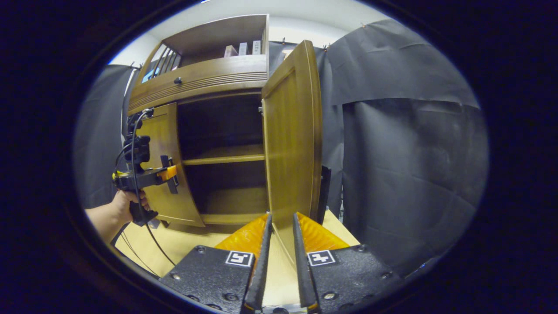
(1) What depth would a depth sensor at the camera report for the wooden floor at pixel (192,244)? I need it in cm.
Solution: 40.2
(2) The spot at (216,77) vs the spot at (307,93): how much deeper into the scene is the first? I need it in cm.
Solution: 18.1
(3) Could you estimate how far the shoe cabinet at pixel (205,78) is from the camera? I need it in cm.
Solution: 30.4
